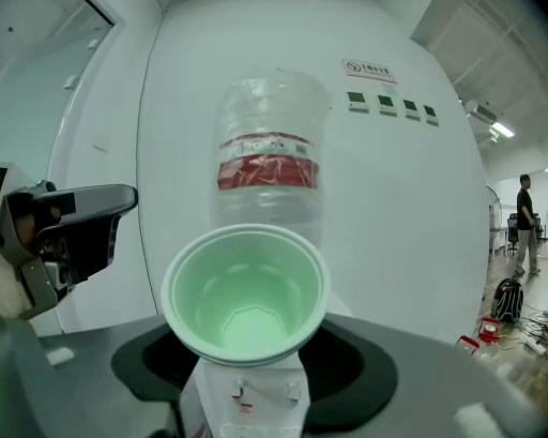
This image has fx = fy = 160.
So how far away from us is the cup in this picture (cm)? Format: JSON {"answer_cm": 9.9}
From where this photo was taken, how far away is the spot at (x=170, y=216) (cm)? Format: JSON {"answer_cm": 54.3}
